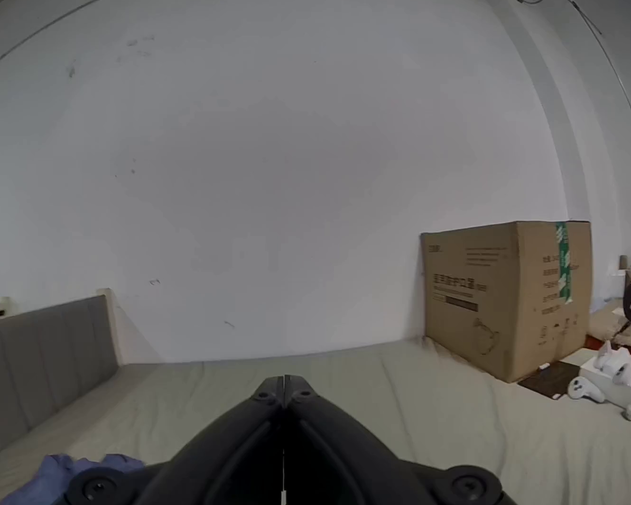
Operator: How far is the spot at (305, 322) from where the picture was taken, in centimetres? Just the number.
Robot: 117
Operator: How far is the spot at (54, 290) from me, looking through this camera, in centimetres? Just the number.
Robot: 97
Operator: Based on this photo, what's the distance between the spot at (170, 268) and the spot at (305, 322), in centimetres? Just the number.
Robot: 66
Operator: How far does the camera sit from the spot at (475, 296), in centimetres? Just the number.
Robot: 87
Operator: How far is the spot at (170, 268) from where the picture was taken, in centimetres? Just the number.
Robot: 109
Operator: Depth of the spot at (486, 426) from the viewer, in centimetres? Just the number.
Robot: 48
